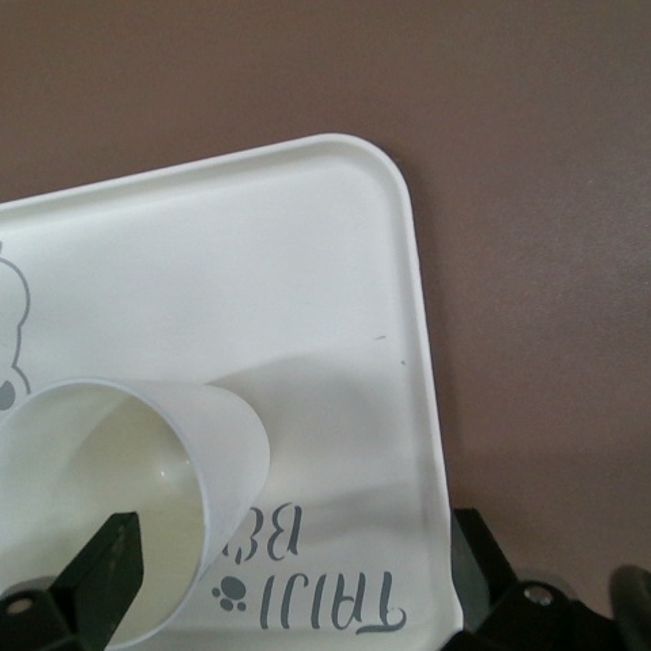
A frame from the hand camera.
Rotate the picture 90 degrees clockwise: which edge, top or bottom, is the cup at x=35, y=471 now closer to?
top

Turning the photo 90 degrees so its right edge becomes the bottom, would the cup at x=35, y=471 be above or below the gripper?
above

